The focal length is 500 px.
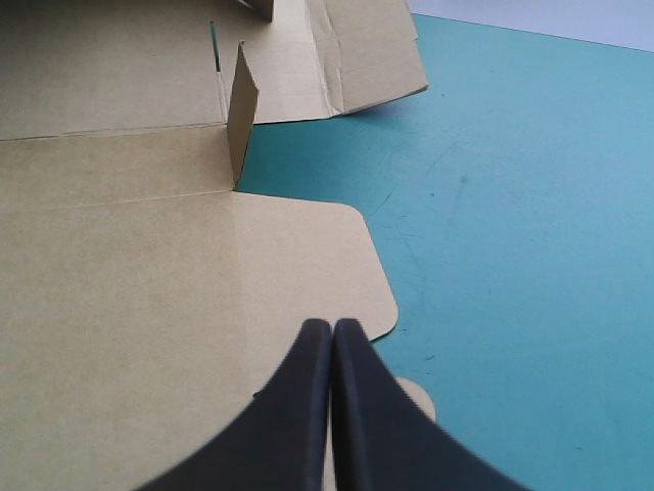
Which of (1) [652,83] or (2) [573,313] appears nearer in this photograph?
(2) [573,313]

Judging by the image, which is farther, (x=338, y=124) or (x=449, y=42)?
(x=449, y=42)

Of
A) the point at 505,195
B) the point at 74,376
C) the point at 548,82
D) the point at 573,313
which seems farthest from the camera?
the point at 548,82

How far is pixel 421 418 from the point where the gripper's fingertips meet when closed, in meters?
0.046

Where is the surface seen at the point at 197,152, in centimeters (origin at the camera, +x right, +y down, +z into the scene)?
(-10.8, -5.8, 42.8)

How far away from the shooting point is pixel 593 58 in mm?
612

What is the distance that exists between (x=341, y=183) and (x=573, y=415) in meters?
0.229

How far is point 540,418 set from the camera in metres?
0.282

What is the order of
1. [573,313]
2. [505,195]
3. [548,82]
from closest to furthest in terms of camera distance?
[573,313]
[505,195]
[548,82]

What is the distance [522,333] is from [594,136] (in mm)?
264

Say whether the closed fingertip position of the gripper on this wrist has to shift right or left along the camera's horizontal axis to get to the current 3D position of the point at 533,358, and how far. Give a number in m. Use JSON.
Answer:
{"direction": "right", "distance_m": 0.125}

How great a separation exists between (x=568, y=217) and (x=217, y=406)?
30.2cm

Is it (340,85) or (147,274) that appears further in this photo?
(340,85)

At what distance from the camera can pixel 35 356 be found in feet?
0.939

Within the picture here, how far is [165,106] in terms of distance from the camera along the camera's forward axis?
18.30 inches

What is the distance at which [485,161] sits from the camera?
0.452 meters

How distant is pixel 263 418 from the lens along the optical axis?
77 mm

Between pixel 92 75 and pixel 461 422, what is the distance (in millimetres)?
425

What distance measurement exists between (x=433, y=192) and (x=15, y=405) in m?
0.315

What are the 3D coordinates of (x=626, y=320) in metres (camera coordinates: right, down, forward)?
(0.198, 0.065, 0.335)

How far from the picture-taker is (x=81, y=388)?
275 mm

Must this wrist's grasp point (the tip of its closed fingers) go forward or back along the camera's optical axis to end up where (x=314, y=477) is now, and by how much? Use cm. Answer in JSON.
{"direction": "back", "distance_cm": 6.1}

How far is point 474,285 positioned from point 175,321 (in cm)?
19.8

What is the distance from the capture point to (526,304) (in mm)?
339

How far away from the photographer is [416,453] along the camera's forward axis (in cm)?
6.8

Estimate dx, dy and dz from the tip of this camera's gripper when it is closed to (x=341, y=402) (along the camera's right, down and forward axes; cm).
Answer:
(0.1, 0.0, -3.2)

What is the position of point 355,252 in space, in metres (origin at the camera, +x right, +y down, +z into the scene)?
(0.021, 0.022, 0.361)
